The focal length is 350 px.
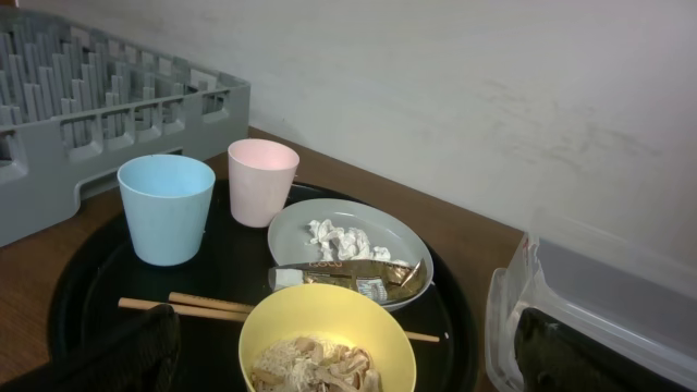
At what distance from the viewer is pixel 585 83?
494 millimetres

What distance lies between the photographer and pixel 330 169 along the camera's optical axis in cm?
62.1

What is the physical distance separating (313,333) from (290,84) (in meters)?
0.485

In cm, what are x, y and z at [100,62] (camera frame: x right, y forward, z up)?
(-45.1, 64.5, 24.4)

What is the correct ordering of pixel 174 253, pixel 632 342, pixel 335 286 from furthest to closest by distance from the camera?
pixel 632 342, pixel 174 253, pixel 335 286

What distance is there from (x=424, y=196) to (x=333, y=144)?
0.191m

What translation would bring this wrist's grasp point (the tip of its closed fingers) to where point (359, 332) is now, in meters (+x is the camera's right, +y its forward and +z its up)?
(0.012, 0.188, -0.075)

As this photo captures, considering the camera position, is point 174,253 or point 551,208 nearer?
point 174,253

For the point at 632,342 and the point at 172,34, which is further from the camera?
the point at 172,34

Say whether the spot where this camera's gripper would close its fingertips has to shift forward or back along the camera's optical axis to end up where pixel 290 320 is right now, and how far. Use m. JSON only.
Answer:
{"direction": "forward", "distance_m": 0.183}

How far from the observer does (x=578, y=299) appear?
427mm

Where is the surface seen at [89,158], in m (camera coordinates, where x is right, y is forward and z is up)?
(-0.257, 0.352, 0.037)

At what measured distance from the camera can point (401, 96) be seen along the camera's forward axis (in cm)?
58.7

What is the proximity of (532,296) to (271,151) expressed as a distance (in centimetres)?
30.4

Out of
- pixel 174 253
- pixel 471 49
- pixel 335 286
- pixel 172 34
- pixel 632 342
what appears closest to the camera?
pixel 335 286

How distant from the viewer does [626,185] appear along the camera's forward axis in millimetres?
523

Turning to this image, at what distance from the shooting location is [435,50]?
1.787 feet

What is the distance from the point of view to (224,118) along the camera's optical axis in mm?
545

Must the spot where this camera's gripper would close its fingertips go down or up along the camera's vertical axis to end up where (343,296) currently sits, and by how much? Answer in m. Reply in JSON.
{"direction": "down", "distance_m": 0.046}

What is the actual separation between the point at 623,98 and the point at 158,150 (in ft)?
2.048

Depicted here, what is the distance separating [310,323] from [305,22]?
506mm

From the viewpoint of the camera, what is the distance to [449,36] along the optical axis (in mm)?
531

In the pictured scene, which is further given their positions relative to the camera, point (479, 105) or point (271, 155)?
point (479, 105)

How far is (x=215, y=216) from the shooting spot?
1.355ft

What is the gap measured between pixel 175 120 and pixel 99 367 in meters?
0.452

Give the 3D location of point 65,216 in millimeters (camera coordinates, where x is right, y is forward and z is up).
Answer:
(-278, 347, -21)

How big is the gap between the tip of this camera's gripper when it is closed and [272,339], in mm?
198
